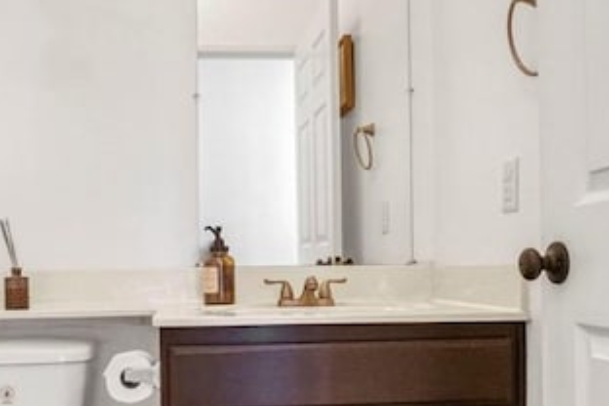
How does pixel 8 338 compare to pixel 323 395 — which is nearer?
pixel 323 395

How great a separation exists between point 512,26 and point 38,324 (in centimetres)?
141

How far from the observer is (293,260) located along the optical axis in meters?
1.86

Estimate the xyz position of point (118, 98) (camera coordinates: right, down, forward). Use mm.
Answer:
(-534, -294, 1834)

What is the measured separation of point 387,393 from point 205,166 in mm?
857

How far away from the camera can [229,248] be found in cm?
183

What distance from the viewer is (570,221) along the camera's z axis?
91 centimetres

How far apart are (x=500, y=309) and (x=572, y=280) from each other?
59 centimetres

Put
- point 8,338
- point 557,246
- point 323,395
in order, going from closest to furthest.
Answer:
point 557,246 < point 323,395 < point 8,338

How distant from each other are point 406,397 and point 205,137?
0.94 metres

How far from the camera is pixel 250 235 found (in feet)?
6.09

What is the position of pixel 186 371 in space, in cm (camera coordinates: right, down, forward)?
(-24, 35, 128)

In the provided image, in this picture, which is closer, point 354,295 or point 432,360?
point 432,360

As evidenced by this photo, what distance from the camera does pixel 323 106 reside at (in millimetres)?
1943

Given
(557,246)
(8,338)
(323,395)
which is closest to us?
(557,246)

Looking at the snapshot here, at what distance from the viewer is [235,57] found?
191cm

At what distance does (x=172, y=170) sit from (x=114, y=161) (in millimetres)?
168

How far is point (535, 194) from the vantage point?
1.41 meters

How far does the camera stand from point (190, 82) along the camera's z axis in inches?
73.7

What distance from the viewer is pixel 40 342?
158 cm

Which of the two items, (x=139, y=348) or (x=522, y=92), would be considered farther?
(x=139, y=348)

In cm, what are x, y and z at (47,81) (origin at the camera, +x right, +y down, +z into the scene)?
(-73, -34, 180)

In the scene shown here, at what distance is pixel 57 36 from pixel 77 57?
80 millimetres
